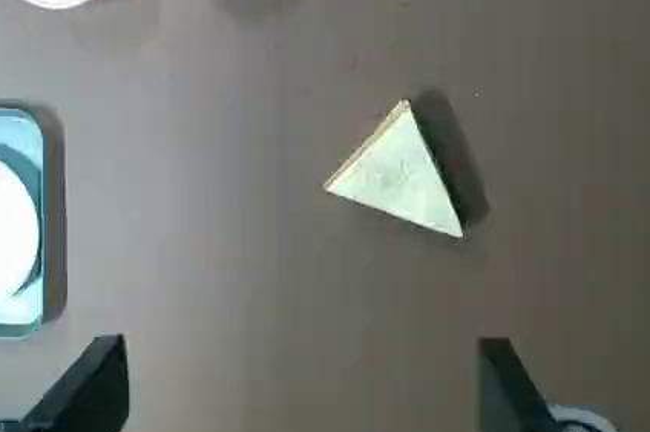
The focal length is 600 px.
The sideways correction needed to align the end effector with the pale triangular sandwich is 0.06 m to the right.
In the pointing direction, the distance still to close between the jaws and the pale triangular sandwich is 0.42 m.
